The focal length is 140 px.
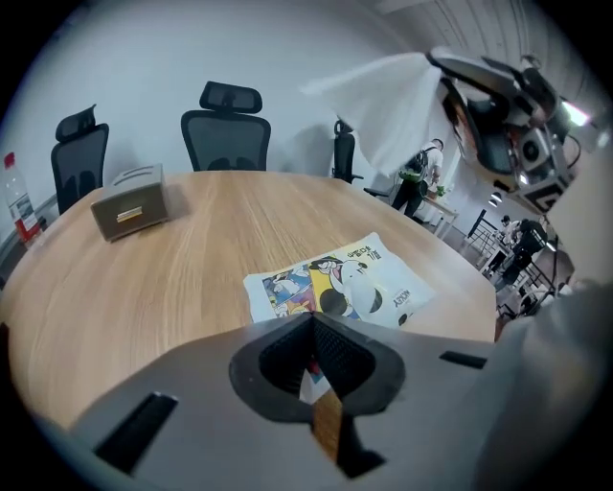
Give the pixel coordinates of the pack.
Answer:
(335, 285)

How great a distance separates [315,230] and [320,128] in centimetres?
151.3

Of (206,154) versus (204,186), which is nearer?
(204,186)

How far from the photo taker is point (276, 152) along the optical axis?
122.0 centimetres

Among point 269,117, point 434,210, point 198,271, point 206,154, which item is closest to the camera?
point 198,271

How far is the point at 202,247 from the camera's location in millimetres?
163

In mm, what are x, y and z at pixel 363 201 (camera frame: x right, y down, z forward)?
(193, -149, 480)

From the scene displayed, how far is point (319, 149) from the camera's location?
4.481ft

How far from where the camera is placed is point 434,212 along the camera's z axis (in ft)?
7.43

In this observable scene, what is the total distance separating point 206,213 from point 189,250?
0.345 ft

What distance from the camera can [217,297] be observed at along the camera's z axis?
11.9cm

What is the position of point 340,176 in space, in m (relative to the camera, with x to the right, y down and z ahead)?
(0.304, -0.641, 1.290)

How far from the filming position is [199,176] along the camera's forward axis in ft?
1.30

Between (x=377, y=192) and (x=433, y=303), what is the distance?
1292 millimetres

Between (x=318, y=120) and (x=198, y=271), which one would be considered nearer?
(x=198, y=271)

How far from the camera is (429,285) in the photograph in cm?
19.1

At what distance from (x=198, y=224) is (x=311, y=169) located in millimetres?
1503

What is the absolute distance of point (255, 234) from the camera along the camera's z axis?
21.0cm
